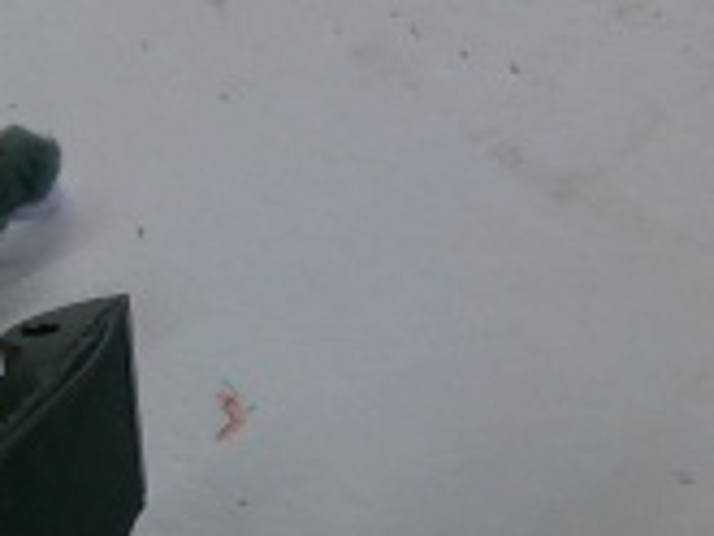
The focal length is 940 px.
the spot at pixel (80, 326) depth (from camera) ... 9.6 cm
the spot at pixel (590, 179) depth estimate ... 22.0 cm
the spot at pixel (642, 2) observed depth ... 26.1 cm
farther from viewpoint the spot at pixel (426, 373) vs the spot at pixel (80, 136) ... the spot at pixel (80, 136)
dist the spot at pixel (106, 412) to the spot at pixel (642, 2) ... 21.6 cm
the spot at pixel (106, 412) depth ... 9.2 cm
